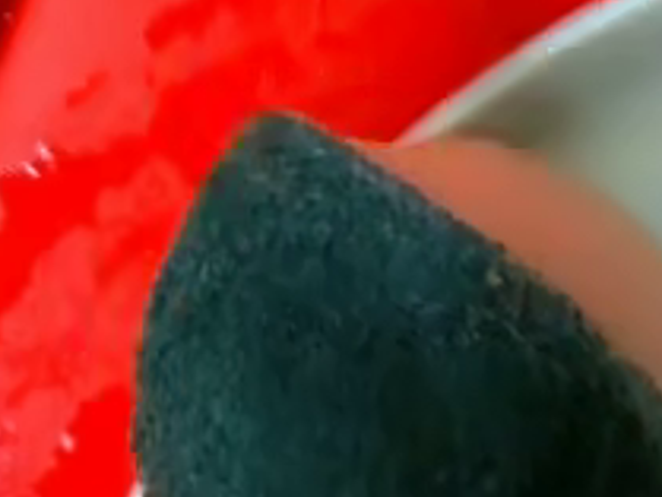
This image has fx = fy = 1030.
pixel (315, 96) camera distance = 11.0 cm
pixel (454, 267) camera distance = 7.3 cm
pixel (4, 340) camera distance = 11.1 cm
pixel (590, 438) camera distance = 8.0 cm
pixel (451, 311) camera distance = 7.3 cm
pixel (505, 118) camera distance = 10.4 cm
